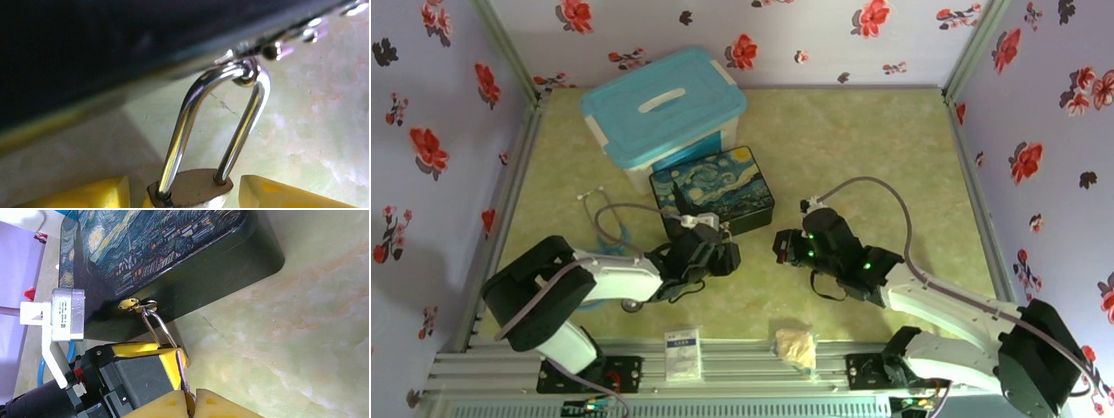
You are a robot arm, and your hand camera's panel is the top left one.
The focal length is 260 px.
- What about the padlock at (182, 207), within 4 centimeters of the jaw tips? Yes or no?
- Yes
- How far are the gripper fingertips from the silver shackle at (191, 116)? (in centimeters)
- About 3.7 centimeters from the silver shackle at (191, 116).
